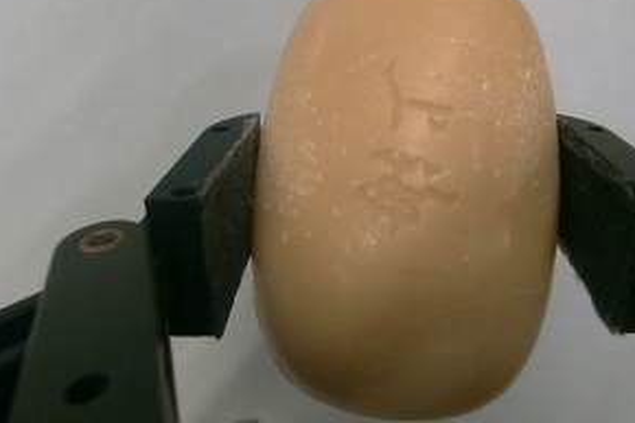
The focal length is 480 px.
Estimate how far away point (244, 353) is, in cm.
13.5
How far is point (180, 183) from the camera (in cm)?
7.4
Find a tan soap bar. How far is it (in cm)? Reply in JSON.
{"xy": [408, 174], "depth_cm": 7.4}
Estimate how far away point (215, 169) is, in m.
0.077
